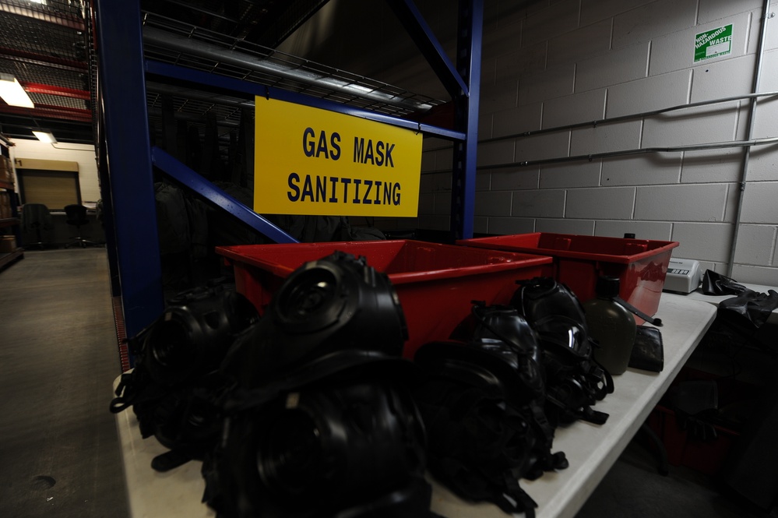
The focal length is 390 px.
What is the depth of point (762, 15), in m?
1.312
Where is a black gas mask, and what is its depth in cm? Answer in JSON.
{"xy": [183, 371], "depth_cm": 50.4}
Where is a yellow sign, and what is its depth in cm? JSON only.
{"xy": [332, 163], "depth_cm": 98.3}
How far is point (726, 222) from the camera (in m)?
1.444
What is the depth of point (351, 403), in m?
0.367
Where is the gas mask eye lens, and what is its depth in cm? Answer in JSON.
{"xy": [290, 454], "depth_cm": 37.1}
